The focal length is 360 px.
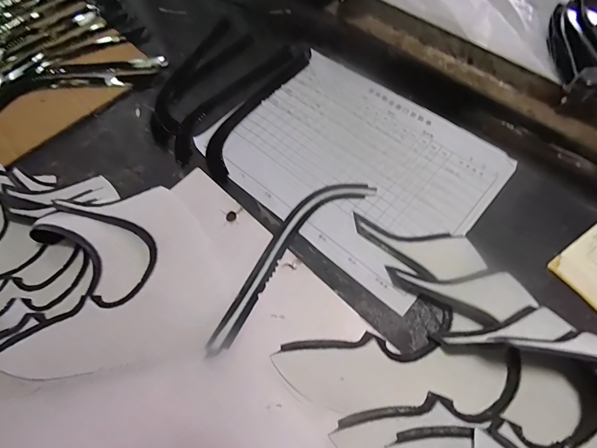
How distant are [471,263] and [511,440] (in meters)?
0.137

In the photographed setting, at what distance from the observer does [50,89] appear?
46.2 cm

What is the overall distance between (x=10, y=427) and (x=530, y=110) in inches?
21.08

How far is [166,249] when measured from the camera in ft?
1.125

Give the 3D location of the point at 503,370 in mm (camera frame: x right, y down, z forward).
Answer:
(158, 113, 279)

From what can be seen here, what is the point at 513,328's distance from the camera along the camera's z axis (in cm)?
27.7

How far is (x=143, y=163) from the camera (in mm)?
406

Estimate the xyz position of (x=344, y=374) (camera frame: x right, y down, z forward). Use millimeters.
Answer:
(37, 121, 291)

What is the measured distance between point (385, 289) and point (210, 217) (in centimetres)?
18.3

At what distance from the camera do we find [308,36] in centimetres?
47.4

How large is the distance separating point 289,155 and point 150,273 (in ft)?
0.613

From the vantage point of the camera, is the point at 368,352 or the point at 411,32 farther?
the point at 411,32

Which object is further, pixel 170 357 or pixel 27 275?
pixel 27 275

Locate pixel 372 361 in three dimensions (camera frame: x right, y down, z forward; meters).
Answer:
(0.060, 0.112, 0.293)

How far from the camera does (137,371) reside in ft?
0.991

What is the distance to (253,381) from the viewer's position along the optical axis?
0.294 metres

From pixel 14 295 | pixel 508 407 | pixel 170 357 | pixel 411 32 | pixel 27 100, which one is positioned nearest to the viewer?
pixel 508 407

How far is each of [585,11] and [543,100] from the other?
153 millimetres

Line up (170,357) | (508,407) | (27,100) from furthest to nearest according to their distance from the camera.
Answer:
(27,100), (170,357), (508,407)

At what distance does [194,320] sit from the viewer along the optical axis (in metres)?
0.314

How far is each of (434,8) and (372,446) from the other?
1.389ft

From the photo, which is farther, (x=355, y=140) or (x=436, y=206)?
(x=355, y=140)

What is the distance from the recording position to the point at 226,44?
487mm
